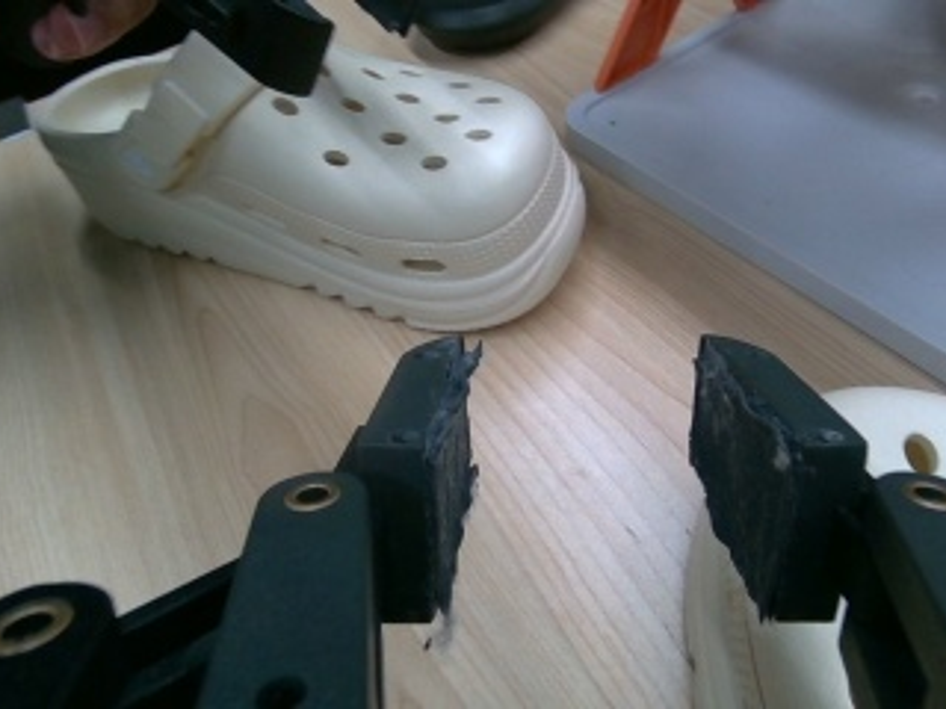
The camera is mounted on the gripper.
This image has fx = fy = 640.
please estimate depth for the cream clog at pixel (385, 190)
(A) 42.2 centimetres (B) 21.7 centimetres

B

Give your best guess for how wide the cream clog at pixel (385, 190) is.
(A) 4.6 centimetres (B) 9.5 centimetres

B

